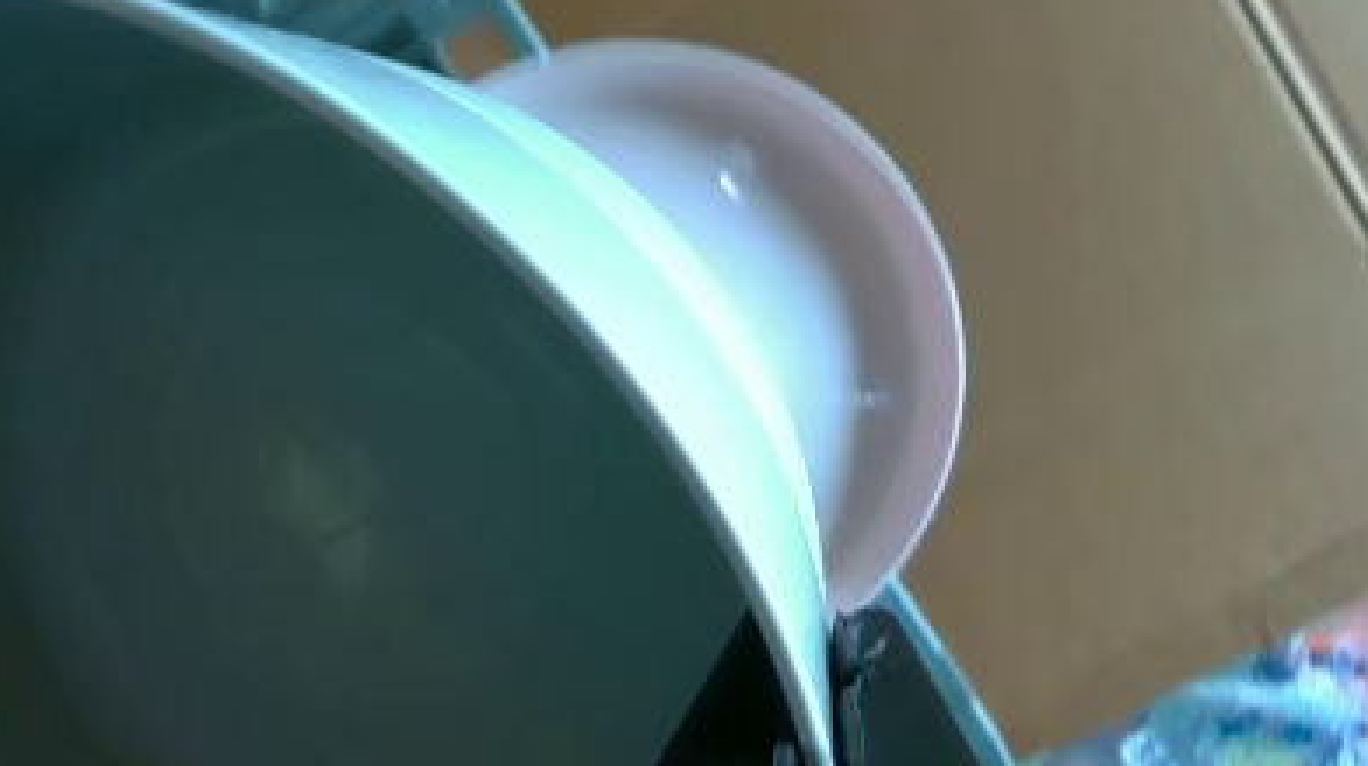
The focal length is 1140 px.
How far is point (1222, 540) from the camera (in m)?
0.796
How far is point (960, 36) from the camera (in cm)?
76.5
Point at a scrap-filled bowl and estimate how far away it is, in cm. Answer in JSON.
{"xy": [264, 456], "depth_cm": 12.4}
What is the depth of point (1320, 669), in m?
0.805
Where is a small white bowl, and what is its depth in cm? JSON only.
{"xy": [753, 162], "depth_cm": 33.5}
